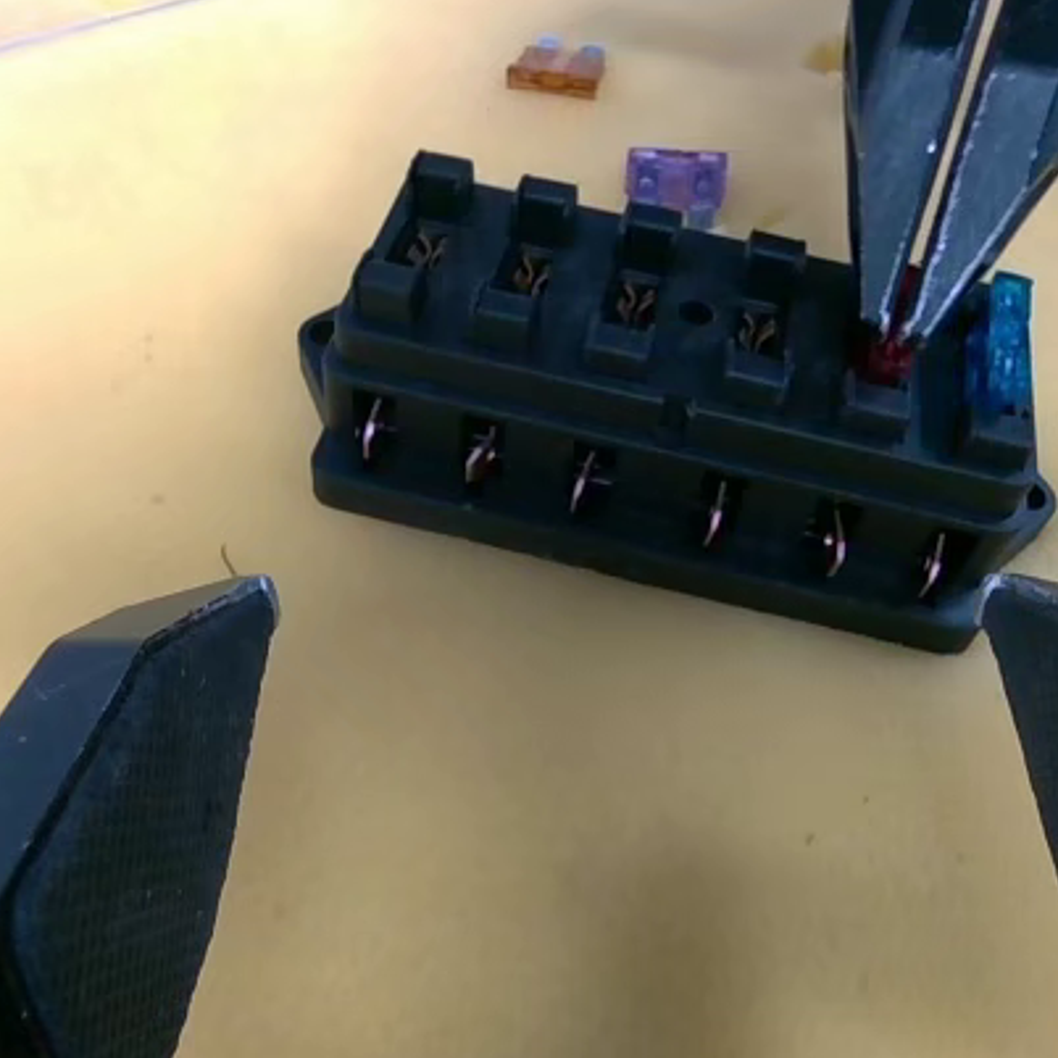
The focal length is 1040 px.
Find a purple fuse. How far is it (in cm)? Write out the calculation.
Pixel: (680, 172)
Opposite edges: (624, 184), (723, 190)
Apparent span = √((723 − 624)² + (190 − 184)²) = 99 px
Physical span ≈ 1.8 cm
Distance from the camera = focal length × physical span / apparent span = 1040 × 1.8 / 99 = 18.9 cm
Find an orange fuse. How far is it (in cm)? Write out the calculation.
Pixel: (554, 72)
Opposite edges: (513, 62), (604, 74)
Apparent span = √((604 − 513)² + (74 − 62)²) = 92 px
Physical span ≈ 1.9 cm
Distance from the camera = focal length × physical span / apparent span = 1040 × 1.9 / 92 = 21.5 cm
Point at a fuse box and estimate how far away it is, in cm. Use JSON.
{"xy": [680, 414], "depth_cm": 13.4}
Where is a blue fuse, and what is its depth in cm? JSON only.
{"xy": [996, 340], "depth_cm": 13.3}
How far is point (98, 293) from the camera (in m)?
0.17
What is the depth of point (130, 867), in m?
0.07
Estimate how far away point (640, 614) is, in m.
0.14
